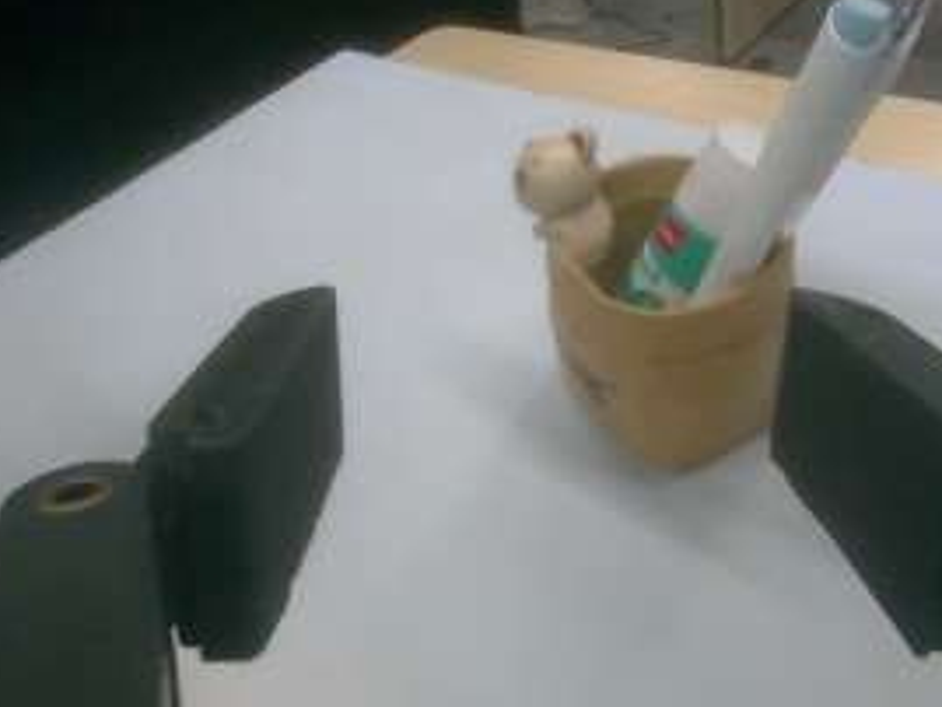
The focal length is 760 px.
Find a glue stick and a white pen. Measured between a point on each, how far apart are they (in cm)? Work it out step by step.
Glue stick: pixel (674, 257), depth ≈ 22.7 cm
White pen: pixel (870, 33), depth ≈ 15.6 cm
Gap in the image plane ≈ 4.9 cm
Depth gap = 22.7 - 15.6 = 7.1 cm
Total distance = √(gap in the image plane² + depth gap²) = √(4.9² + 7.1²) = 8.6 cm
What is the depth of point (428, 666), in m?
0.224
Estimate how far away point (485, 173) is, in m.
0.420
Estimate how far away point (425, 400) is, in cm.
30.3
